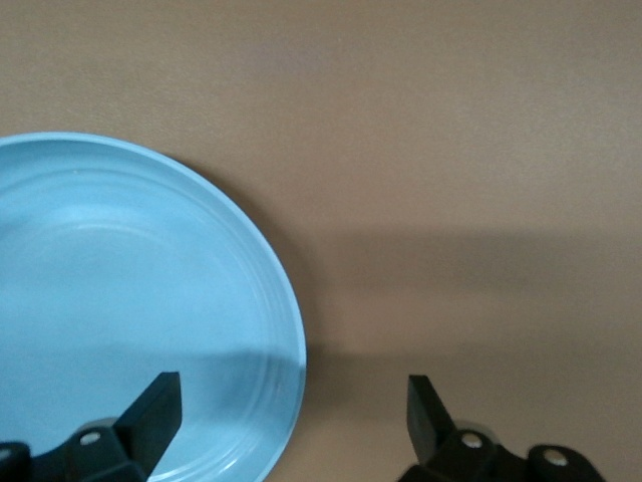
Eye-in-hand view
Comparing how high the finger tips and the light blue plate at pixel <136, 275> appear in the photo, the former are lower.
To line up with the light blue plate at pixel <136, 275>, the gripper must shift left.
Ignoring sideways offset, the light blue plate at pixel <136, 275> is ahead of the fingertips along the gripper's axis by 0.03 metres.
